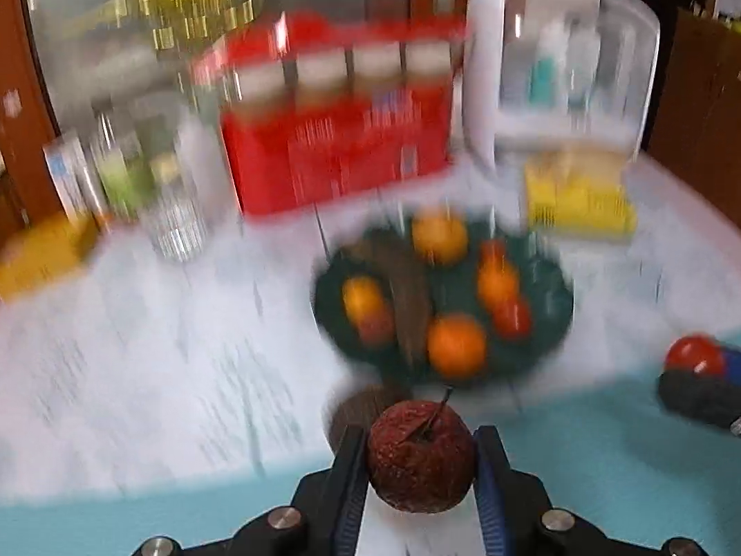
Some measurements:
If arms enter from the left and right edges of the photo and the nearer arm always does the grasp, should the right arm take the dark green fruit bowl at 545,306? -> Yes
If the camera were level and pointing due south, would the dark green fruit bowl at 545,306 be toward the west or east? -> West
